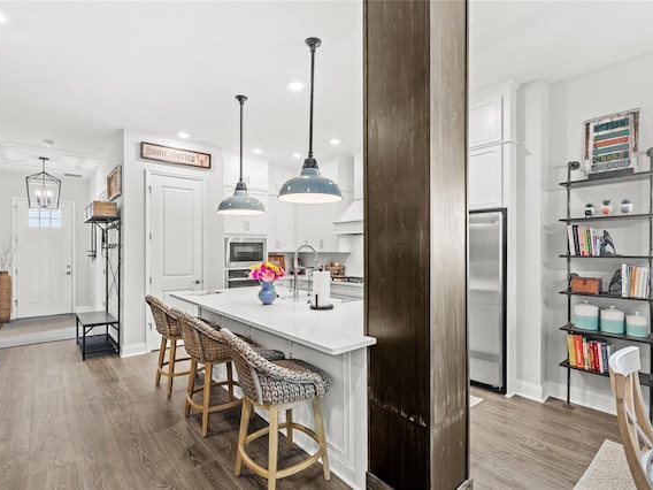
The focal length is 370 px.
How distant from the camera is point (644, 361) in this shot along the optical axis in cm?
287

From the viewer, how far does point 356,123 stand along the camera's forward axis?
172 inches

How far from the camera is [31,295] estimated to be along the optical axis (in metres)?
7.01

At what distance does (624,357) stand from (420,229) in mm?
1018

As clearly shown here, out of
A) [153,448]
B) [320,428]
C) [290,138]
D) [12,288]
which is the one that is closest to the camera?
[320,428]

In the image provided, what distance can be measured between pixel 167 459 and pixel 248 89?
9.96 feet

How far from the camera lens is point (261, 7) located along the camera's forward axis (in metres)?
2.30

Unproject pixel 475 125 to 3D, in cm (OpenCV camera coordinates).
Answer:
(141, -113, 350)

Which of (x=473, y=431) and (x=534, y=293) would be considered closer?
(x=473, y=431)

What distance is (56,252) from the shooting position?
23.9 feet

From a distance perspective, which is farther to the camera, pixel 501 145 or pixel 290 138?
pixel 290 138

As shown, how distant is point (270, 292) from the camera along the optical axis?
296 cm

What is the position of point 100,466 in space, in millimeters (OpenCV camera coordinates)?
(-1380, 1351, 2239)

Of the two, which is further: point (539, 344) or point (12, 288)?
point (12, 288)

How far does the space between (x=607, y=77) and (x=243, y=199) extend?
3.30m

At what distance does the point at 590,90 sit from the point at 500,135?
0.77 m

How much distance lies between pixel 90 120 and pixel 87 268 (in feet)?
14.6

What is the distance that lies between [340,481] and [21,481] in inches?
72.2

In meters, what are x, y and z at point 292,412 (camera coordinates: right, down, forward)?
(-0.23, 1.15, 2.53)

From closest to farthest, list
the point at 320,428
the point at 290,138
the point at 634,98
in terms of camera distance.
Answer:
the point at 320,428
the point at 634,98
the point at 290,138

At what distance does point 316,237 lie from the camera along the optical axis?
20.3ft

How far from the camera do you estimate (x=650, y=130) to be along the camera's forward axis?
2.84 meters

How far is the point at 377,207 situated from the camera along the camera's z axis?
192cm
